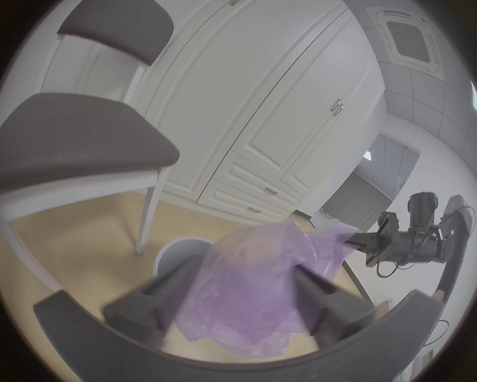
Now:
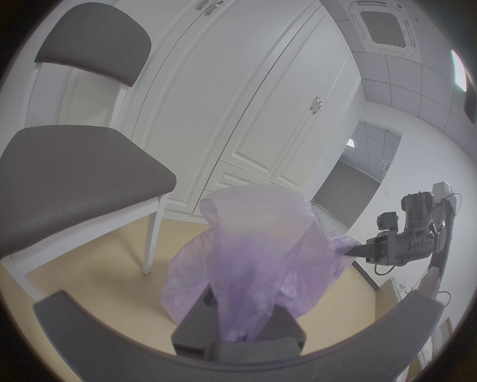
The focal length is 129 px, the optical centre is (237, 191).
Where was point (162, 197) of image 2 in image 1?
[162, 170]
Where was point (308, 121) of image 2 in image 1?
[328, 122]
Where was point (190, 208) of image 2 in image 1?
[195, 195]
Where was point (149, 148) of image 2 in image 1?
[161, 128]
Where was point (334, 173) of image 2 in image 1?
[347, 185]
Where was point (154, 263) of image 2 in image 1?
[148, 244]
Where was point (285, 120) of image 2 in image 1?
[304, 118]
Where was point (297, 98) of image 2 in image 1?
[318, 97]
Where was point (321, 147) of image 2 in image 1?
[337, 152]
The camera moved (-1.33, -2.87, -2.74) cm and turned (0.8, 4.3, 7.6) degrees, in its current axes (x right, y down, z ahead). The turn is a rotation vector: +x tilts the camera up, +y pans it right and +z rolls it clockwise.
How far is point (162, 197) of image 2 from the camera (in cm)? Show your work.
In image 1: (162, 170)
Lens distortion: too large to triangulate
Estimated depth ≈ 26.9 cm
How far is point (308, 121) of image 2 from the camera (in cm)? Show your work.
In image 1: (328, 122)
Lens distortion: too large to triangulate
Estimated depth ≈ 71.1 cm
